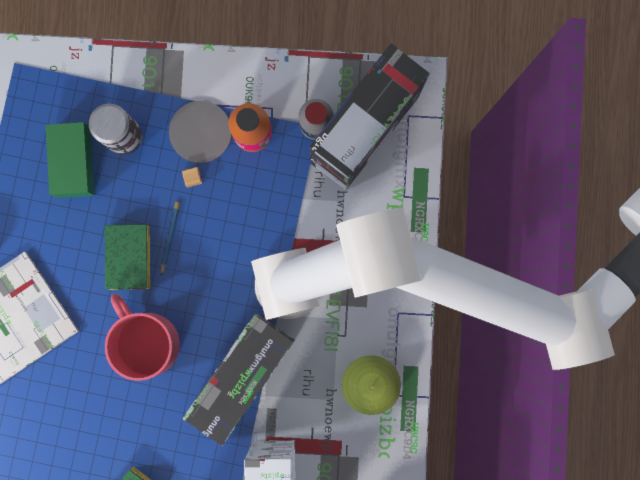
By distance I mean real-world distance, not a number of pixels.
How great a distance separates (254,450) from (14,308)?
40.2 centimetres

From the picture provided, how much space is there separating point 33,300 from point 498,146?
33.28 inches

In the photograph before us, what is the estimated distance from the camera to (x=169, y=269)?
70.01 inches

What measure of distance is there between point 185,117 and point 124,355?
34.6 cm

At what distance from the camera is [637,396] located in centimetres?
256.5

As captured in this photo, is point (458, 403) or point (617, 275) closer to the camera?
point (617, 275)

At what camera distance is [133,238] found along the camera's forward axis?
1.747 m

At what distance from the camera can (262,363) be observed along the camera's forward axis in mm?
1675

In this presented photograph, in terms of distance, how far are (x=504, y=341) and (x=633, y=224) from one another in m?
0.542

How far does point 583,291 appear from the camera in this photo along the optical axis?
1.404 m

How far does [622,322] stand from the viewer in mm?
2572

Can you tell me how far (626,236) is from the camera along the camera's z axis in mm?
2581

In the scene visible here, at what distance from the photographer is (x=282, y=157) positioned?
5.860 feet

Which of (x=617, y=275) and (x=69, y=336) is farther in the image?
(x=69, y=336)

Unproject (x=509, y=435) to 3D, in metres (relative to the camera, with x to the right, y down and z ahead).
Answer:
(0.279, 0.288, 1.857)

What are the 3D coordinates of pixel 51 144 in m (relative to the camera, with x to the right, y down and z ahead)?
(-0.369, -0.131, 1.732)
